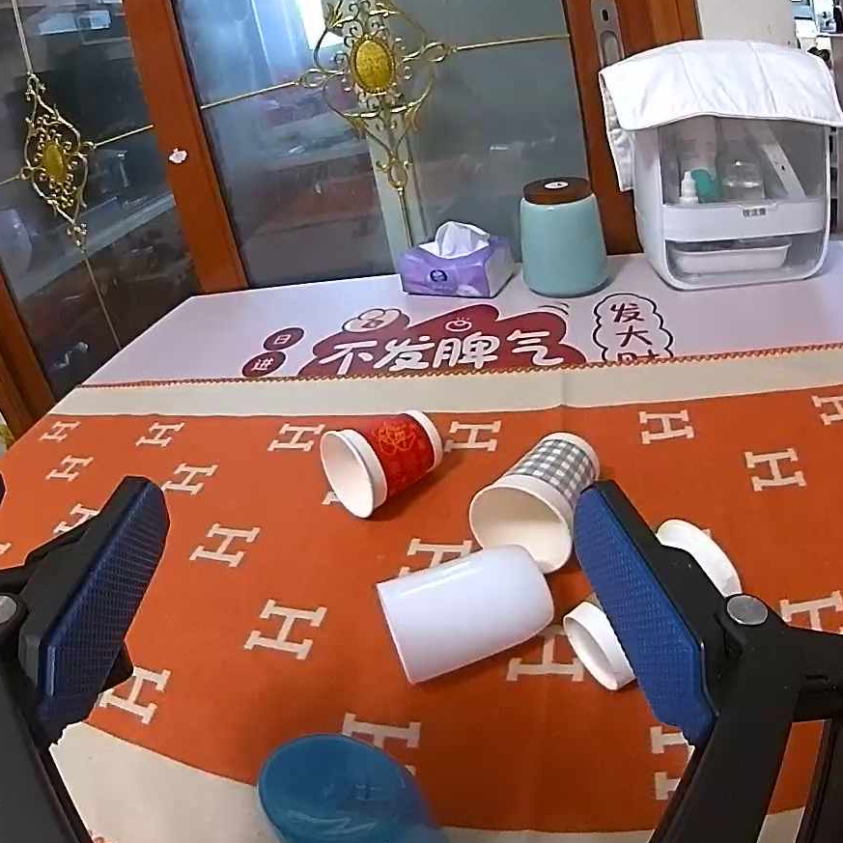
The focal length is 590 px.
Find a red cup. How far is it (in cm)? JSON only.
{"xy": [373, 463], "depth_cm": 43.9}
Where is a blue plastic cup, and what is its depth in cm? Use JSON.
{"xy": [346, 811], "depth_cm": 16.6}
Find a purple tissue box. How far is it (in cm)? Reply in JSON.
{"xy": [475, 275], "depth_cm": 79.6}
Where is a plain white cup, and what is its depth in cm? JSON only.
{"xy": [453, 615], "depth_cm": 30.2}
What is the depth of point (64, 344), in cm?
135.1
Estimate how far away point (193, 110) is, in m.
0.932
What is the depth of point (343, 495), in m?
0.483
